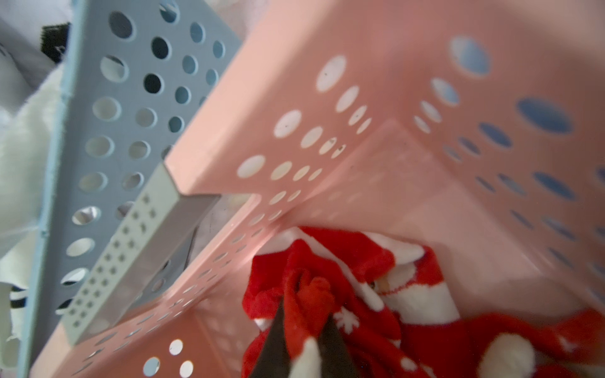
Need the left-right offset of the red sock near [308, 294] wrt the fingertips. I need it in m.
right by 0.003
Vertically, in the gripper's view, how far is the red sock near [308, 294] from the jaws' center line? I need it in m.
up by 0.018
